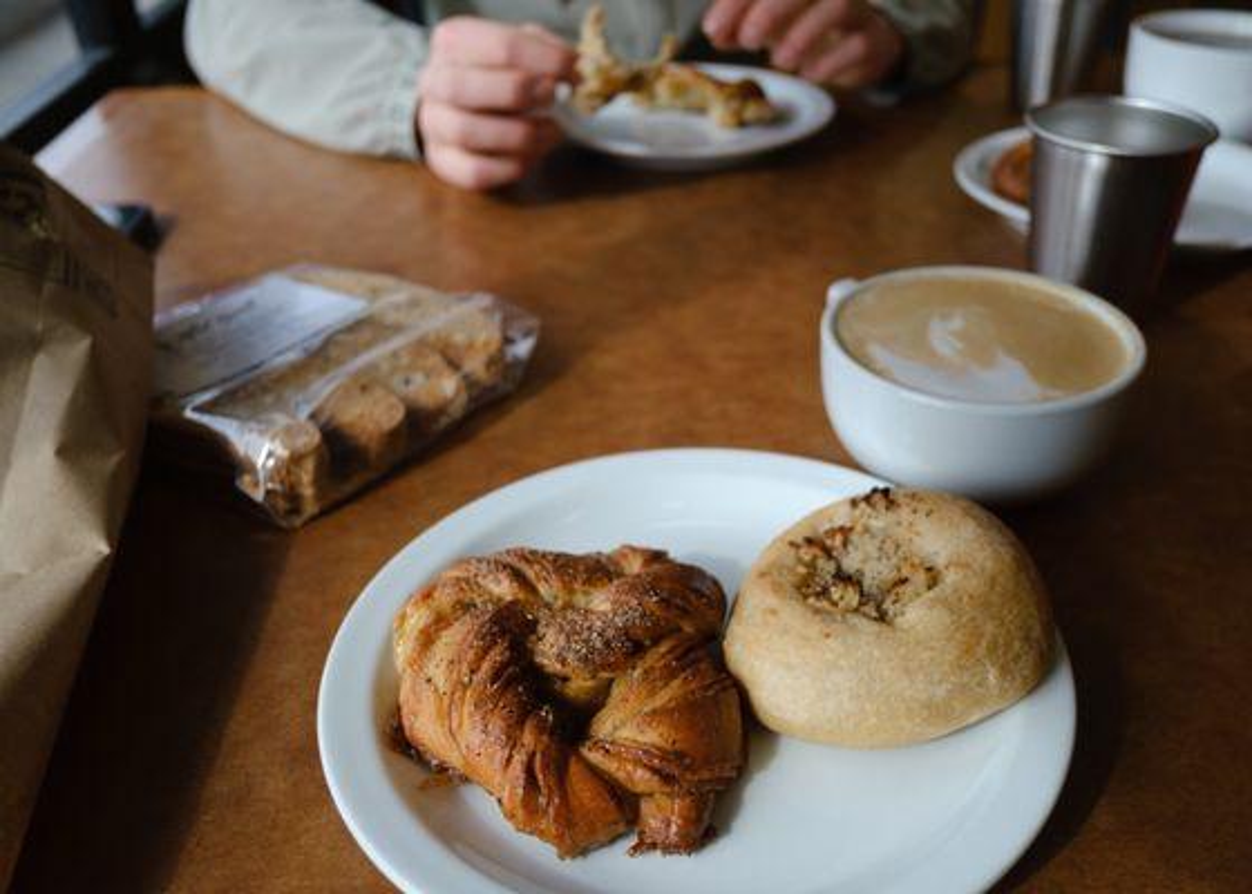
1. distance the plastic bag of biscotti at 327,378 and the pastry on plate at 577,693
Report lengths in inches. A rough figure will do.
8 inches
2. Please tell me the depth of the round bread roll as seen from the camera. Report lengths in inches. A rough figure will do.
21 inches
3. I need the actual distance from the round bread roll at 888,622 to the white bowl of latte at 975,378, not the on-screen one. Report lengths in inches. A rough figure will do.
5 inches
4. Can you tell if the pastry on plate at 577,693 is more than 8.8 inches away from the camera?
yes
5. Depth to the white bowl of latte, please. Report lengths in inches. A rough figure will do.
24 inches
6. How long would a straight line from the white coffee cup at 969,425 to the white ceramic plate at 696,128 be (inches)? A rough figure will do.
18 inches
